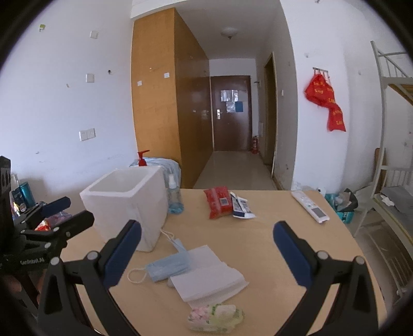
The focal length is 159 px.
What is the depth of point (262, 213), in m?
0.46
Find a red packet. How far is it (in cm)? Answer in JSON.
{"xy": [217, 203], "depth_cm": 46.5}
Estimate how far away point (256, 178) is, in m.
2.48
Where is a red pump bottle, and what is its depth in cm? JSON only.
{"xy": [141, 160], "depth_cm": 47.0}
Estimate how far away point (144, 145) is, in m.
1.82
